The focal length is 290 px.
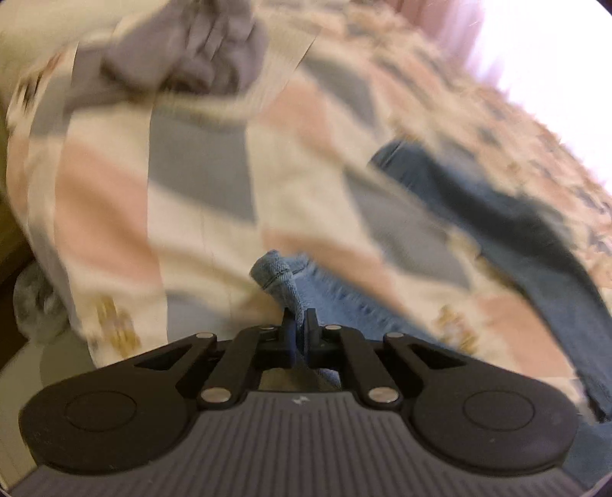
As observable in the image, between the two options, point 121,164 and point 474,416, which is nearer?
point 474,416

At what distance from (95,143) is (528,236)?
64.4cm

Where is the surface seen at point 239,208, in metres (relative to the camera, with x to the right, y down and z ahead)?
(-0.066, -0.039, 0.304)

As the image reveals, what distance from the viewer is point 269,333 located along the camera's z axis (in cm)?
10.5

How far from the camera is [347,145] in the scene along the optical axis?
384mm

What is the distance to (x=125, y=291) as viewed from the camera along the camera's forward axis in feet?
0.771

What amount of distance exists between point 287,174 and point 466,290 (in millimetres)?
264

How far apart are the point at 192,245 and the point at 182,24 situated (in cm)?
33.9

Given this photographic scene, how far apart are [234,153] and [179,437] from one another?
31.7 centimetres

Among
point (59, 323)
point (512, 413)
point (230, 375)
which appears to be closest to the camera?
point (512, 413)

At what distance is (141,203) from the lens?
0.899ft

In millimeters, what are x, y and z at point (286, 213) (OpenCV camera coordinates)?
(-15, -35, 311)

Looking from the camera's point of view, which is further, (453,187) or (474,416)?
(453,187)

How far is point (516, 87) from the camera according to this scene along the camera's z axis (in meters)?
1.161

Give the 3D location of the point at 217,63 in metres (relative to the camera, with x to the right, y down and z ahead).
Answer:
(-0.110, -0.242, 0.315)

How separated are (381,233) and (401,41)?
79.2 centimetres

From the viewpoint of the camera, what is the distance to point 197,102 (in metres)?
0.318

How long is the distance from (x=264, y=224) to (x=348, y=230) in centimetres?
9.3

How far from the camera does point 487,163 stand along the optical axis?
0.508 meters

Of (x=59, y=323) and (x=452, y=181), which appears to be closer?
(x=59, y=323)

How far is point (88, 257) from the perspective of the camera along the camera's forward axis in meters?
0.234

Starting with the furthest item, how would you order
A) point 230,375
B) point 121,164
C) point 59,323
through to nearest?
point 121,164
point 59,323
point 230,375

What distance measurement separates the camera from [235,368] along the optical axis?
7.3 centimetres
